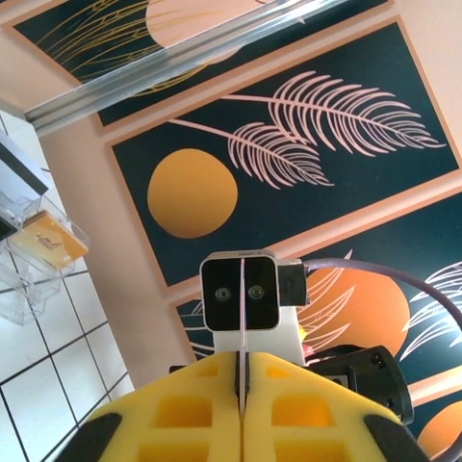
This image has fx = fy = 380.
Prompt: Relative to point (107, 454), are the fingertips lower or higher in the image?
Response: higher

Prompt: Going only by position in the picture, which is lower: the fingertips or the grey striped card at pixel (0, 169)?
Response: the fingertips

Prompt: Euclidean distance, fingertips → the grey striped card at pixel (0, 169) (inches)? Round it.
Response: 16 in

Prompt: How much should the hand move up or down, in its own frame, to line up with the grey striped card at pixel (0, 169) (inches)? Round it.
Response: 2 in down

